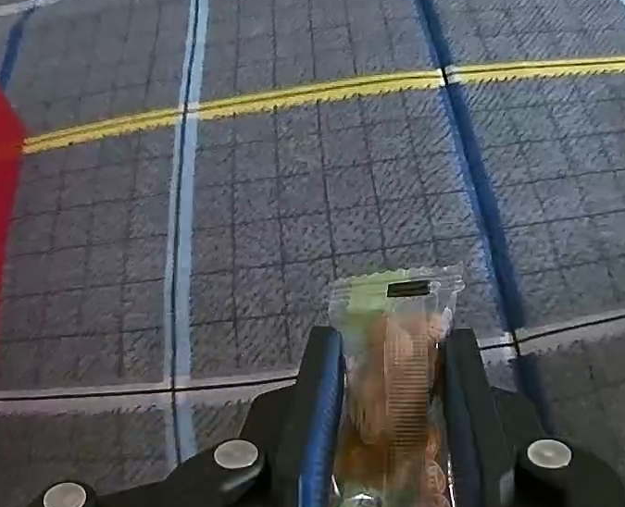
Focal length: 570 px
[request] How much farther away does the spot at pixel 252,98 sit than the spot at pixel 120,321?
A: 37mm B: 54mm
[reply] A
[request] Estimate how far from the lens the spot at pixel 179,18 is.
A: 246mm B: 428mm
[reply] A
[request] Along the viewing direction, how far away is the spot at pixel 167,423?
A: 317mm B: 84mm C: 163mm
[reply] C
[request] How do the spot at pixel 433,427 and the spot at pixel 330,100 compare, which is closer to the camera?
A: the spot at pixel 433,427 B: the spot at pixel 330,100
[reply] A
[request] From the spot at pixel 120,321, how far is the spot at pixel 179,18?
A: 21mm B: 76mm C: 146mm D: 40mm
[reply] C
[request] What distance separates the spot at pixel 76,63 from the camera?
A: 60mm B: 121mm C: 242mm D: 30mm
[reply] C
